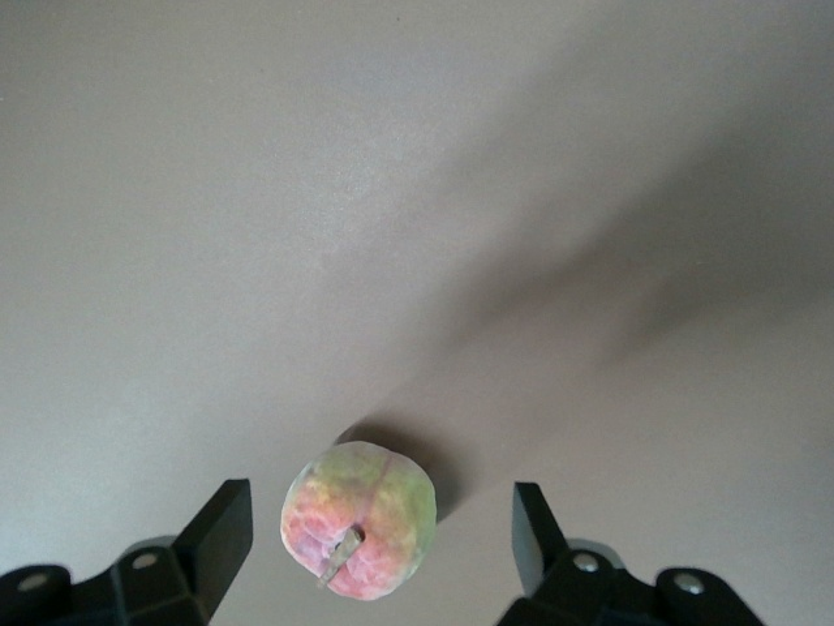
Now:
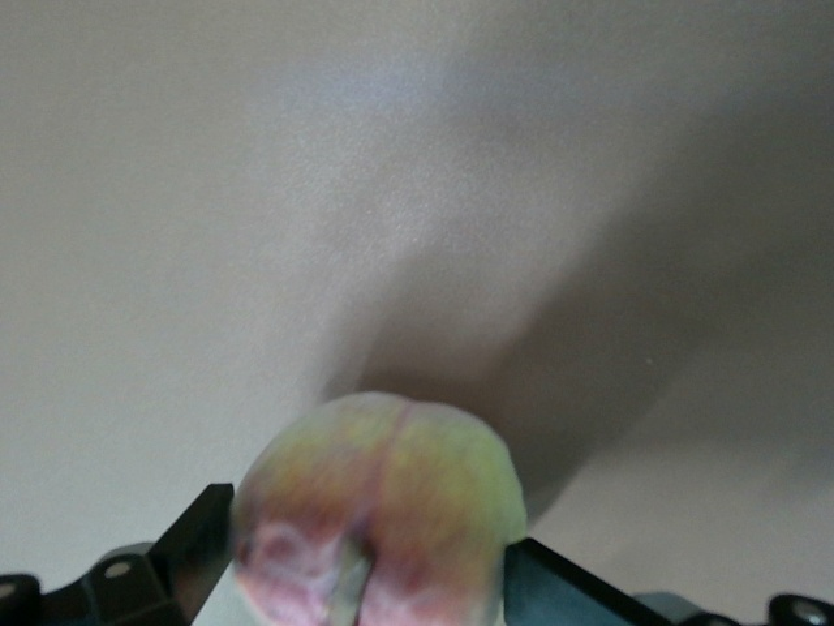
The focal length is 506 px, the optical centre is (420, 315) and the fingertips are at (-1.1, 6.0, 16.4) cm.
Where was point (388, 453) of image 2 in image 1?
[377, 489]
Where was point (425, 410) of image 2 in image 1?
[398, 464]
